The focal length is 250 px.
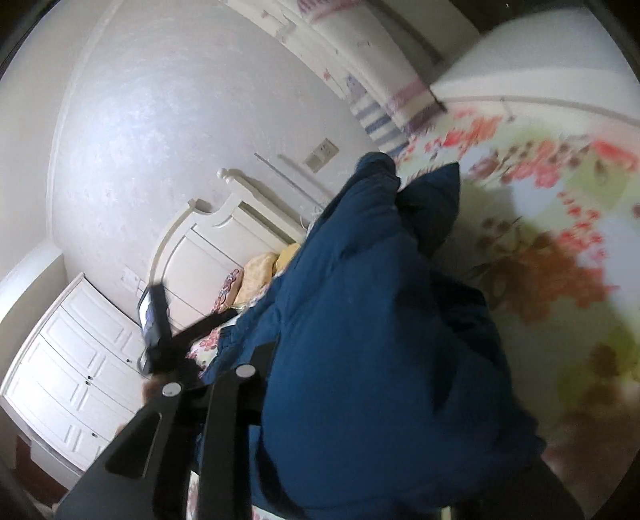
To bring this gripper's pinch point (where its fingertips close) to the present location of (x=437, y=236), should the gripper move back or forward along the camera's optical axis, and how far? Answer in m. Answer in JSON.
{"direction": "forward", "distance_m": 0.044}

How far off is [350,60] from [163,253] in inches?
63.37

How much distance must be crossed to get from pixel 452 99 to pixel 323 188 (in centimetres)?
92.4

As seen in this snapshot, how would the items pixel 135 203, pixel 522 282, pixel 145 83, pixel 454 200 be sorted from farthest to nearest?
pixel 135 203
pixel 145 83
pixel 454 200
pixel 522 282

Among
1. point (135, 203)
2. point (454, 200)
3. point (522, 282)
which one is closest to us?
point (522, 282)

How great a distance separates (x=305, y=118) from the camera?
1.037 metres

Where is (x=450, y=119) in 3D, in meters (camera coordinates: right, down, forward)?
(0.246, -0.268, 0.360)

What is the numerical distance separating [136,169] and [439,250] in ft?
5.568

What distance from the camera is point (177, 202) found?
4.291 feet

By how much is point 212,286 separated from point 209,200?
622 mm

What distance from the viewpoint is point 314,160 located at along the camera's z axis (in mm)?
1156

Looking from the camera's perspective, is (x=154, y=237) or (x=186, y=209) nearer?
(x=186, y=209)

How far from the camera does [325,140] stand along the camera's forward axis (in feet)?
3.595

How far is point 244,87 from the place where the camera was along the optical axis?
0.944m

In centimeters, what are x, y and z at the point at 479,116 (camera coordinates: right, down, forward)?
(25.8, -23.5, 28.3)

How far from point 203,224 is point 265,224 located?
1.265 ft

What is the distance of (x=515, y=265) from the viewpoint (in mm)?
136

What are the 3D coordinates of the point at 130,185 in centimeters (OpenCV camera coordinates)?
(-125.1, -51.6, 123.2)

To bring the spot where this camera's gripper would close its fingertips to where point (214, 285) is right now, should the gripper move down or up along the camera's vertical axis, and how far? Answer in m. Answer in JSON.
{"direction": "down", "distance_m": 0.117}

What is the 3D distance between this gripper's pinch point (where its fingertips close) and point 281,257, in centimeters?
119.6

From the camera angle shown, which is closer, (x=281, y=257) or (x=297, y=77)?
(x=297, y=77)

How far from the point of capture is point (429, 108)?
40.1cm

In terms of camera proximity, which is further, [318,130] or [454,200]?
[318,130]

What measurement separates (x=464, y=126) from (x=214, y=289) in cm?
168.5

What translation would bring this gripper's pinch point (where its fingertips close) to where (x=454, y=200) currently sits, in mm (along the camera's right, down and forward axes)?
(108, -87, 45)

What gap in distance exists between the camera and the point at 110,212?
1.343 metres

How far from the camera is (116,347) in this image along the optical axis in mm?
1711
